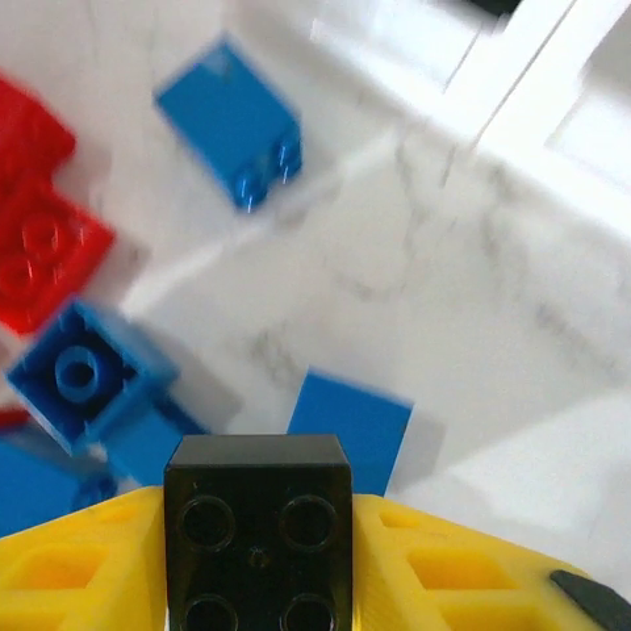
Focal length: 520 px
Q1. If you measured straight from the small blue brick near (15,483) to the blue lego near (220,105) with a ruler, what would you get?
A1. Approximately 13.3 cm.

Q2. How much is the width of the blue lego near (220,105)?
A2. Approximately 3.1 cm.

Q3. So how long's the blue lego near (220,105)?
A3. Approximately 4.6 cm.

